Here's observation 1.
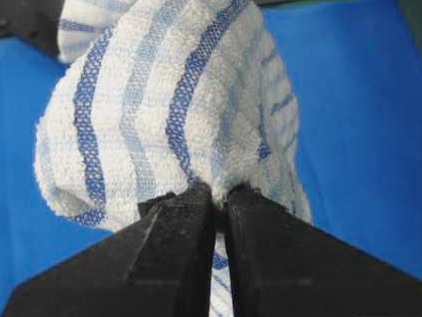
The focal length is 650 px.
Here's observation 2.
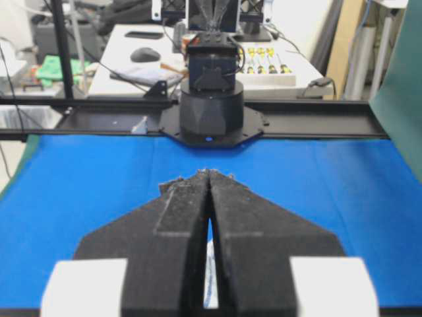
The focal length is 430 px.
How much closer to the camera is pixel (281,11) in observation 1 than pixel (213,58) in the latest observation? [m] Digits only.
0.201

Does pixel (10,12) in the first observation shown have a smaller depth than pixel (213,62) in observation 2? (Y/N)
Y

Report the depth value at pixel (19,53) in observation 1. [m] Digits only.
0.415

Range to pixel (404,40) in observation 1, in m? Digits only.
0.442

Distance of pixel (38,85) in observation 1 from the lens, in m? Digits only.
0.404

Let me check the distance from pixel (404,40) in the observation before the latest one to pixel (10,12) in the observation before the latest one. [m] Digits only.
0.260

